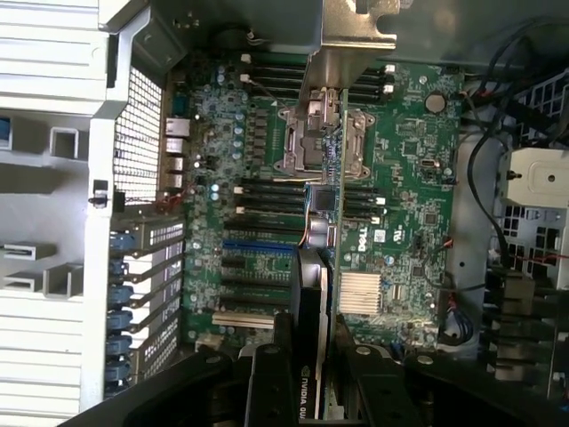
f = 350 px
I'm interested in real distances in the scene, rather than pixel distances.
### How far off is pixel (x=135, y=252) from pixel (x=454, y=264)?
32.9 cm

### What's the difference between how far pixel (x=454, y=264) is and how far pixel (x=184, y=367) is from the camera?
28.7 cm

### Estimate the camera's range to pixel (x=243, y=317).
37.5 cm

### pixel (x=447, y=64) or pixel (x=135, y=252) nearer to camera
Pixel (x=135, y=252)

### Is pixel (x=234, y=28) nearer to the point the photo was taken from than pixel (x=366, y=335)?
Yep

### How far do you reckon pixel (x=447, y=64) is from pixel (x=184, y=367)?
38.6 cm

### What distance separates pixel (x=243, y=317) from pixel (x=366, y=335)?
13.7 cm

